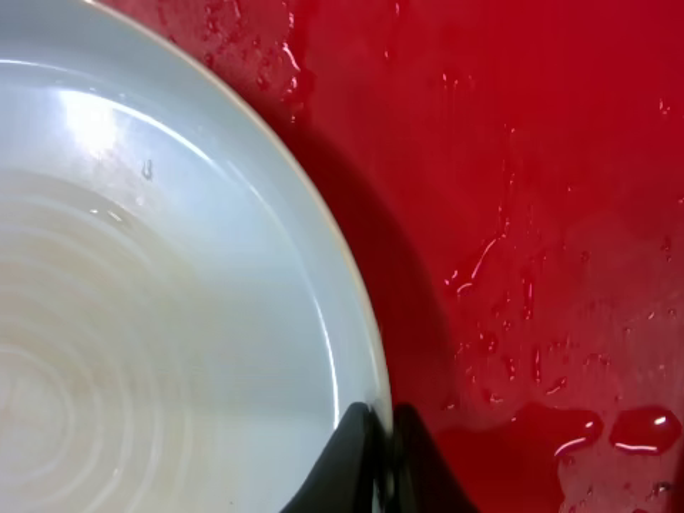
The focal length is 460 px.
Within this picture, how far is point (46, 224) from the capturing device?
0.339 ft

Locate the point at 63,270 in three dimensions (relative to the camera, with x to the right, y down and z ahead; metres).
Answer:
(-0.059, 0.003, 0.104)

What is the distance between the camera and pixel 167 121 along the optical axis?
97mm

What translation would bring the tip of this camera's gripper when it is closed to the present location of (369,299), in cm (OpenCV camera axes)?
(-0.2, -2.5, 0.3)

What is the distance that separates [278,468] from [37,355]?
5.9 centimetres

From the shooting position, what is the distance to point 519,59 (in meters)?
0.097

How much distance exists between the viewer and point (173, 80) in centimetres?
9.7

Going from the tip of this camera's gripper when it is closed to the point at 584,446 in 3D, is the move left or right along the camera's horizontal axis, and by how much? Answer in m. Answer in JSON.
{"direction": "right", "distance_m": 0.047}

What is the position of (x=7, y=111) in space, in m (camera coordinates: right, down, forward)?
(-0.069, -0.030, 0.102)

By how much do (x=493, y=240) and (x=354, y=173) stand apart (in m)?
0.034

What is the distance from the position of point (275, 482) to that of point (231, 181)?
0.067m

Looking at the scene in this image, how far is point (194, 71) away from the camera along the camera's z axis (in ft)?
0.314

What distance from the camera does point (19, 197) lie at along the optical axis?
10.3 centimetres

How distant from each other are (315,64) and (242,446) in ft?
0.281

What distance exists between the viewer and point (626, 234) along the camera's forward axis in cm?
9.6

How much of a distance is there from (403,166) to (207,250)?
46 mm

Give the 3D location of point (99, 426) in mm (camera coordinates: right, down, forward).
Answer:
(-54, 38, 108)

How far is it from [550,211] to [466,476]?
0.208 feet

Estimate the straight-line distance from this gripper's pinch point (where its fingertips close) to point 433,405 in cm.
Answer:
1.6

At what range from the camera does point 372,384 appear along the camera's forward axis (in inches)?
3.65

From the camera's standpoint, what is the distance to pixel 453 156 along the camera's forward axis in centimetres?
10.0
